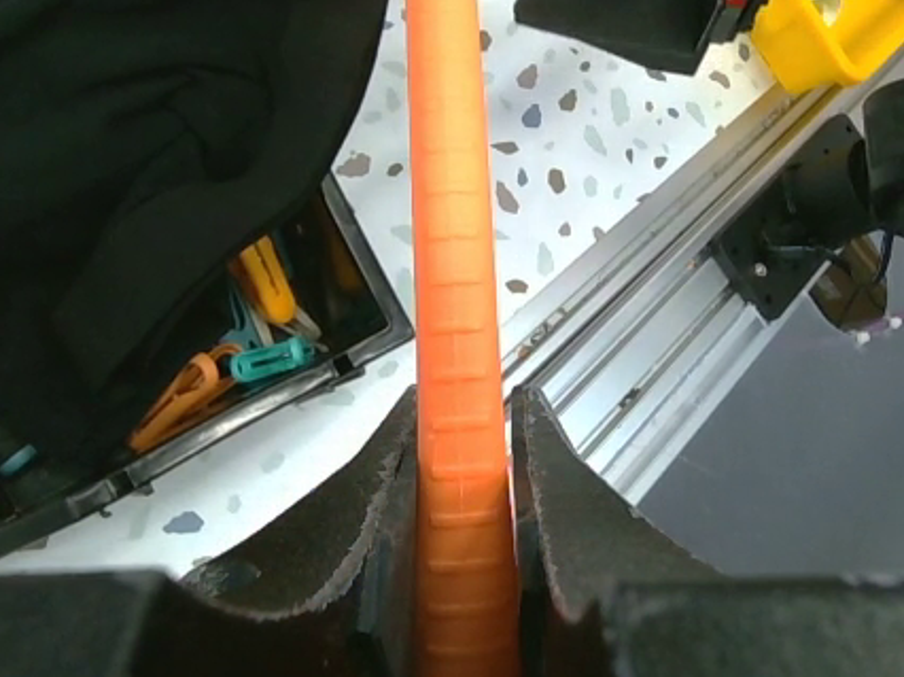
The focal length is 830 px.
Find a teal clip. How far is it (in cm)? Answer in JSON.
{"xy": [262, 361], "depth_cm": 35.8}
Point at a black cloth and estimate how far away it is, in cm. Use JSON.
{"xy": [100, 111], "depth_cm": 29.5}
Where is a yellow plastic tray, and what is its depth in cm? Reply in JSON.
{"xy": [807, 54], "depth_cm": 60.4}
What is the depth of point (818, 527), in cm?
53.4
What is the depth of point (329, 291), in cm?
37.0
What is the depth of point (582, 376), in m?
0.476
